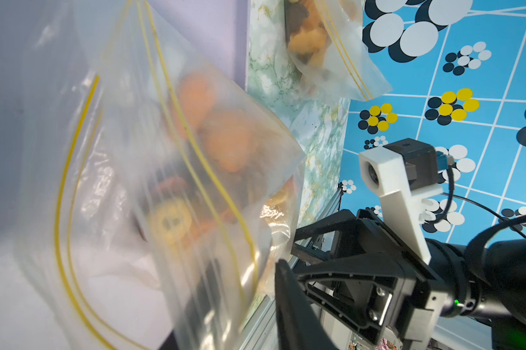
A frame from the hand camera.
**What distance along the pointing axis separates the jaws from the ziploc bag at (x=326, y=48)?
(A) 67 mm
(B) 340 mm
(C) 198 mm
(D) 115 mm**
C

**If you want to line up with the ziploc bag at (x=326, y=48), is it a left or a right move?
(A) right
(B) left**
A

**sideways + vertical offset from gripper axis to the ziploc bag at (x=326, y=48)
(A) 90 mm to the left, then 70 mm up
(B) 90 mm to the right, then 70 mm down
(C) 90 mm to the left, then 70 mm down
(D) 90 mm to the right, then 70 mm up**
D

